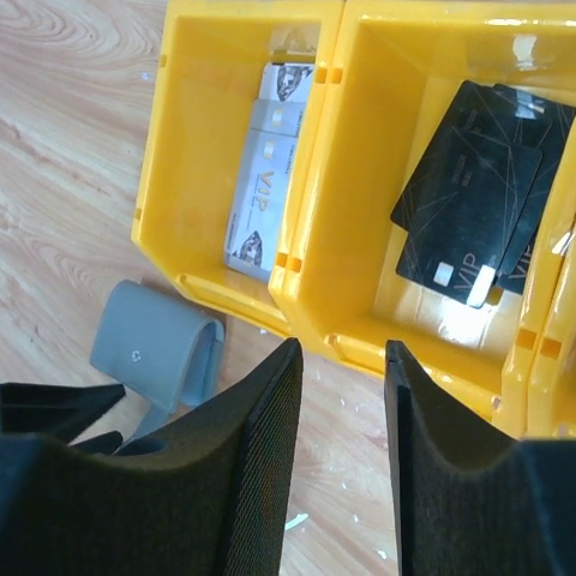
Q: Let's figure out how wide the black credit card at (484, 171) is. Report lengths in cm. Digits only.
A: 4.7
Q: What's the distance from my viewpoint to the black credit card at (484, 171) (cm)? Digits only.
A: 26.3
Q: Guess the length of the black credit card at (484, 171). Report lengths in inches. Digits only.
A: 3.2
